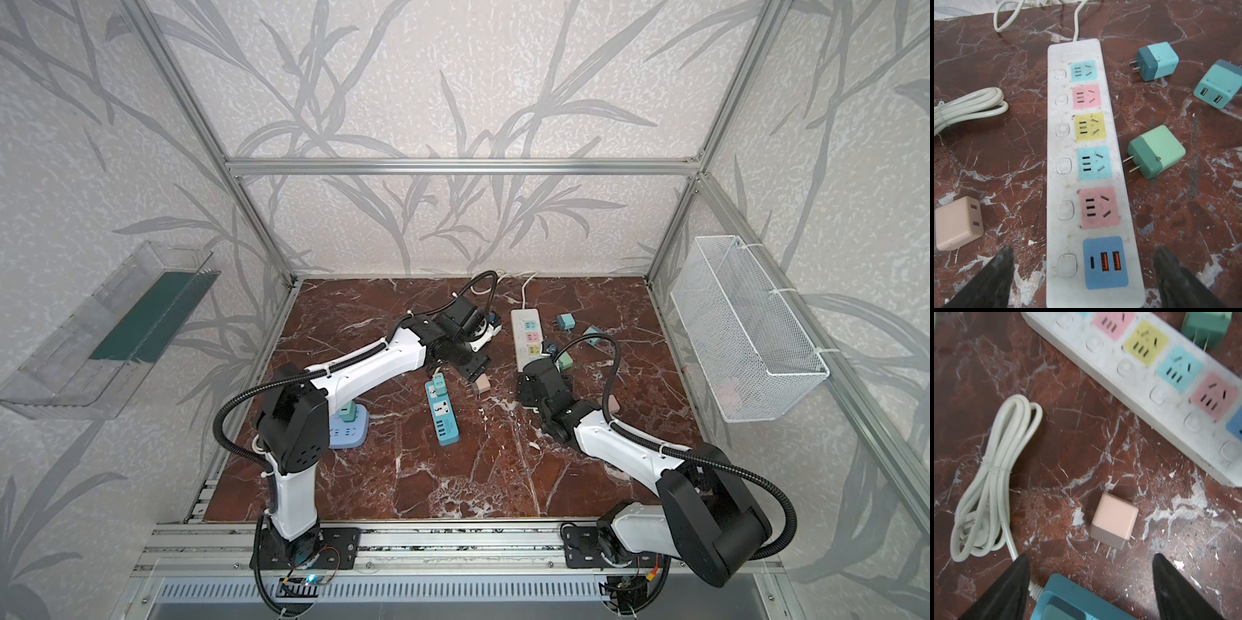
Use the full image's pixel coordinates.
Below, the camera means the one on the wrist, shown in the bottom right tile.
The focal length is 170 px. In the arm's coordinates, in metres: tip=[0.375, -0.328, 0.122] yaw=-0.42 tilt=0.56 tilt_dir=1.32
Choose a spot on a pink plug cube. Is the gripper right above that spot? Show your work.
Pink plug cube: at (1114, 520)
Where the gripper would land: (1098, 525)
Error right in the image ≈ 0.015 m
Error up in the image ≈ 0.005 m
Image right, in the arm's axes = (cos(yaw), sin(yaw)) = (cos(-0.42), sin(-0.42)) = (0.913, -0.408)
Image up, in the arm's axes = (-sin(yaw), cos(yaw)) = (0.408, 0.913)
Move = error right · image right + error up · image up = 0.015 · (0.913, -0.408) + 0.005 · (0.408, 0.913) = (0.016, -0.002) m
Target = tip + move = (0.375, -0.328) + (0.016, -0.002) = (0.391, -0.330) m
Distance to move = √(0.016² + (-0.002)²) = 0.016 m
Lined up (within 0.02 m)? 0.016 < 0.02, so yes
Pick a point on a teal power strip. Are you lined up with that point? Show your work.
Teal power strip: at (1075, 600)
Where the gripper would land: (1098, 525)
Error right in the image ≈ -0.026 m
Error up in the image ≈ -0.075 m
Image right, in the arm's axes = (cos(yaw), sin(yaw)) = (cos(-0.42), sin(-0.42)) = (0.913, -0.408)
Image up, in the arm's axes = (-sin(yaw), cos(yaw)) = (0.408, 0.913)
Move = error right · image right + error up · image up = -0.026 · (0.913, -0.408) + (-0.075) · (0.408, 0.913) = (-0.054, -0.058) m
Target = tip + move = (0.375, -0.328) + (-0.054, -0.058) = (0.321, -0.386) m
Distance to move = √((-0.054)² + (-0.058)²) = 0.079 m
Lined up (within 0.02 m)? 0.079 ≥ 0.02, so no
